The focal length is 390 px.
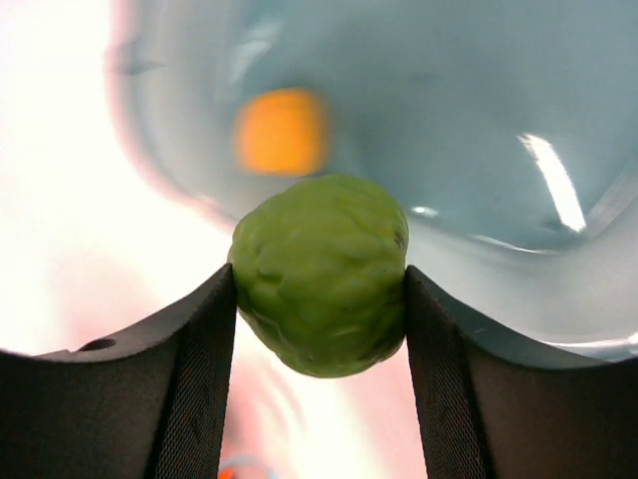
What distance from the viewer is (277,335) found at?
13.5cm

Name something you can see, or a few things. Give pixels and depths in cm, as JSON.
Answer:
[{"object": "yellow-orange fruit", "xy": [281, 130], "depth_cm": 26.5}]

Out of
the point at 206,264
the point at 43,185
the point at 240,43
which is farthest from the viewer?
the point at 43,185

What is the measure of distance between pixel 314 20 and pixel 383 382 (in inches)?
11.63

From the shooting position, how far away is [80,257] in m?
0.427

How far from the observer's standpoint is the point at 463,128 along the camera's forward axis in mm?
269

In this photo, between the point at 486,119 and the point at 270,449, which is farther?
the point at 270,449

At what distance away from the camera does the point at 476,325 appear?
9.0 centimetres

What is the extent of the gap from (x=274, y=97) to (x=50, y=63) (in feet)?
0.885

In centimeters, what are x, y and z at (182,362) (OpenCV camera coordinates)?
(-3.0, 2.6, 8.3)

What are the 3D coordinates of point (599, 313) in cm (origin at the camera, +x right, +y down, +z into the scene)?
(19.3, 5.0, 26.9)

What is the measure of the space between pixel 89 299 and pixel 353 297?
41.8cm

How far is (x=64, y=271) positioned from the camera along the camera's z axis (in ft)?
1.450

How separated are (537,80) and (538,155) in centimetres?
4.7

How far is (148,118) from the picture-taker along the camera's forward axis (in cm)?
35.5

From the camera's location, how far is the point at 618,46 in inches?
9.06

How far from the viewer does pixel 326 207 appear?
14.3 cm

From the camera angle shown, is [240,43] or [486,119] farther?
[240,43]
